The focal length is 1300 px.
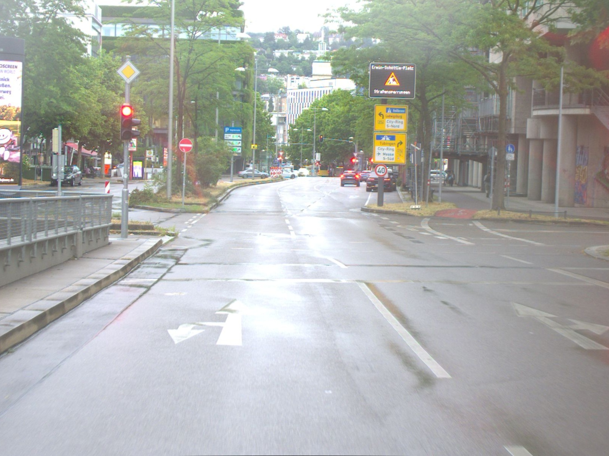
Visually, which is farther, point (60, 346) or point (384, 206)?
point (384, 206)

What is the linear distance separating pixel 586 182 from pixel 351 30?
1374cm

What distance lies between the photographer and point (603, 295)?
18740 mm

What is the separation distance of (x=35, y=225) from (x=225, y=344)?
20.8 feet

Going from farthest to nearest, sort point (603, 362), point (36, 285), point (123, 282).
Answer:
1. point (123, 282)
2. point (36, 285)
3. point (603, 362)

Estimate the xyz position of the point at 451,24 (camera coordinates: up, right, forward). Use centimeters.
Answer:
(828, 600, 5336)

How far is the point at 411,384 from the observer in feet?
34.0

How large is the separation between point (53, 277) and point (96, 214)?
6015mm

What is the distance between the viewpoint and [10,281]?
55.6 feet

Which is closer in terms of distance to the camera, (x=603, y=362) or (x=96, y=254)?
(x=603, y=362)

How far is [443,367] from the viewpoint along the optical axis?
37.6 ft

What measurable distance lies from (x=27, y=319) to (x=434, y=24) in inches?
1618

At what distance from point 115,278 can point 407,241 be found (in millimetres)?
14945

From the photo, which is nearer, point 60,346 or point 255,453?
point 255,453

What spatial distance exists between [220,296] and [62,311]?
126 inches

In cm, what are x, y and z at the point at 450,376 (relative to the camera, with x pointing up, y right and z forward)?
(-124, 123, 1097)

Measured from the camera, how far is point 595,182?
2559 inches

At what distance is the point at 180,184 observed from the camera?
204ft

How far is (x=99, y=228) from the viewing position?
81.1 ft

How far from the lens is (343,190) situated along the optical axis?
59.8 metres

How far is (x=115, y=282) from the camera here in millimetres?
19633

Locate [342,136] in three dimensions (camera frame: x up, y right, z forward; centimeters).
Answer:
(413, 175, 5961)

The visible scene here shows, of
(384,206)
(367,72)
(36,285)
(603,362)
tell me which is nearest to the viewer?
(603,362)
